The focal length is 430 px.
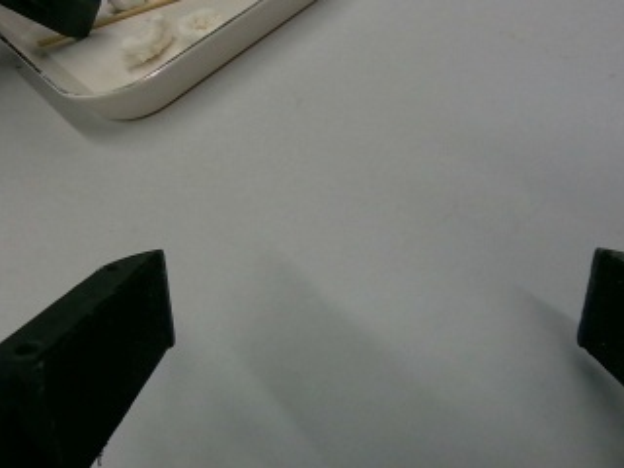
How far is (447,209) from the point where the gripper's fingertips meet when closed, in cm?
3.2

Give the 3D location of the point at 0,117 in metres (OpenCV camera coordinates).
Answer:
(-0.144, -0.054, 0.204)

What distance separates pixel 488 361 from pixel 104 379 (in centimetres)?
8.1

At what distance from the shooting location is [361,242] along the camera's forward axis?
0.407 ft

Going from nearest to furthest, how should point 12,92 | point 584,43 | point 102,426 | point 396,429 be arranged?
point 102,426
point 396,429
point 584,43
point 12,92

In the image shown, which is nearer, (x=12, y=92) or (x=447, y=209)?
(x=447, y=209)

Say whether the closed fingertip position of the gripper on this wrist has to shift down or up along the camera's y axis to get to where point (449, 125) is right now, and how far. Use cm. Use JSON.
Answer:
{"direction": "up", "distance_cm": 4.4}

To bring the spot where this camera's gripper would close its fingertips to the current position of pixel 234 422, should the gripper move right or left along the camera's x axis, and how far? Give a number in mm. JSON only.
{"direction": "left", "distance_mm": 33}

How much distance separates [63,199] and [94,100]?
4.0 centimetres

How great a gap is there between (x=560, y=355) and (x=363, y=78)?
0.121 m

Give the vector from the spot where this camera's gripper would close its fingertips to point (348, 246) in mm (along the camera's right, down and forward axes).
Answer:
(-4, -3, 13)

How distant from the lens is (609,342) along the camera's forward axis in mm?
75

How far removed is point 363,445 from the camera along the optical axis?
0.094 meters

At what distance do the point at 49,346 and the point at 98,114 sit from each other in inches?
5.74

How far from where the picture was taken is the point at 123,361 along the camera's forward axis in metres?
0.072

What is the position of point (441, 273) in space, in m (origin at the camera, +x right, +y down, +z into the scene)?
(0.035, 0.011, 0.113)

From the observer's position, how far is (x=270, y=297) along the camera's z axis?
0.121 m

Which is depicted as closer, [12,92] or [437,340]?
[437,340]

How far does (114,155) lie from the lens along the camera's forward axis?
171 millimetres

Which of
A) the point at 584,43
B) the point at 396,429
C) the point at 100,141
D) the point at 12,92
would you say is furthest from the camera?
the point at 12,92

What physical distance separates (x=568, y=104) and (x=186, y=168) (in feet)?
0.444

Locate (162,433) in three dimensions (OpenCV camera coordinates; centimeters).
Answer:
(-3.6, 4.9, 10.5)

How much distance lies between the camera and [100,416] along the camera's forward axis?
0.217 feet

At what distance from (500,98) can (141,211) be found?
132 millimetres

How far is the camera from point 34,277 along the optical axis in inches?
5.63

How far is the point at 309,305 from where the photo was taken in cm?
11.6

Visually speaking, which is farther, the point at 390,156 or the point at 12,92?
the point at 12,92
